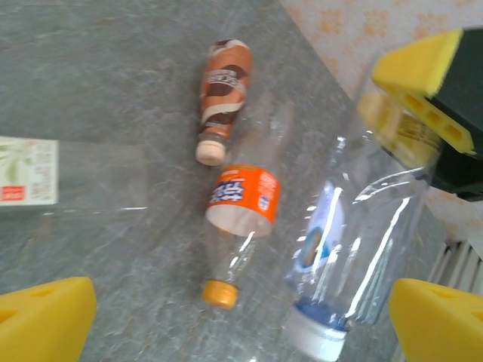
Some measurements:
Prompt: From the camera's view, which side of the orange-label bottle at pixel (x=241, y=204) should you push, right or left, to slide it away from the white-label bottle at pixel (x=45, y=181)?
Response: left

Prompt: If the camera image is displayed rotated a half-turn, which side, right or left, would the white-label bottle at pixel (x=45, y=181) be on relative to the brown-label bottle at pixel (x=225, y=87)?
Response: right

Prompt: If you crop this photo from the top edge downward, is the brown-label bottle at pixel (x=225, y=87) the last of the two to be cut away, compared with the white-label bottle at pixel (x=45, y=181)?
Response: no

